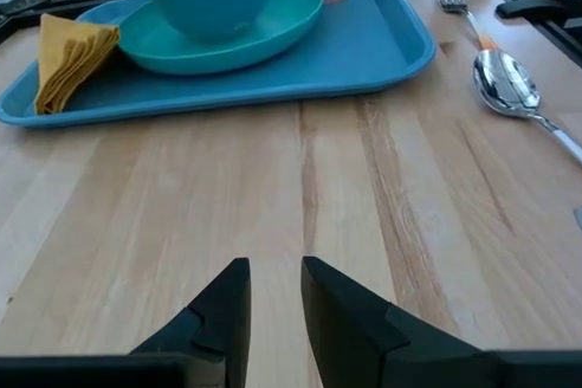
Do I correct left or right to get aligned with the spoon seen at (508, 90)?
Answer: right
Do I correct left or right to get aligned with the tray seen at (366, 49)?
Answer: right
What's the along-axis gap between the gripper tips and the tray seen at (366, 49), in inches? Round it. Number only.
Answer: 13
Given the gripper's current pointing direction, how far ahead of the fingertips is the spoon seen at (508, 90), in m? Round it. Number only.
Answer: 0.21
